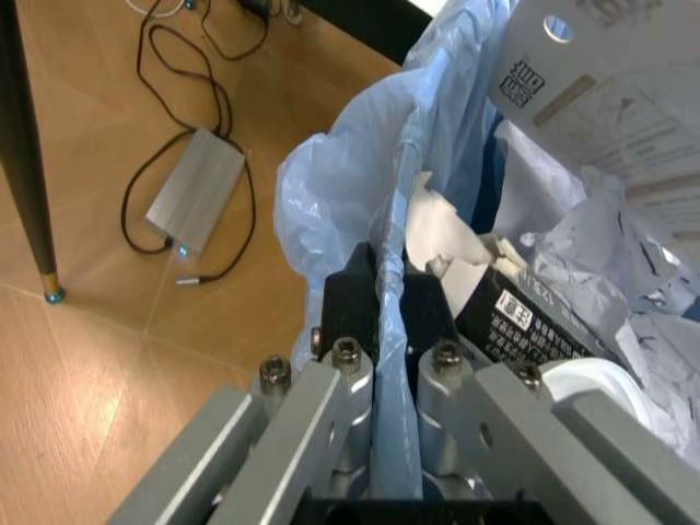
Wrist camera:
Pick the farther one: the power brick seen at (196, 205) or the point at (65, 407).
power brick seen at (196, 205)
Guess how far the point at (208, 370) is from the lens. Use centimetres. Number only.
81.3
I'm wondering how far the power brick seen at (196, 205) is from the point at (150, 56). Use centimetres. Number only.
40.1
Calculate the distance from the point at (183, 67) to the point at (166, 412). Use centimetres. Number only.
73.4
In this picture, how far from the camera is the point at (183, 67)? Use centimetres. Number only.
103.5
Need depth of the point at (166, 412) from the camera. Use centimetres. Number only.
75.7
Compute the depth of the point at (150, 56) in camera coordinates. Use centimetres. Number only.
100.6
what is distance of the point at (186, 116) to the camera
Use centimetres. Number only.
99.1
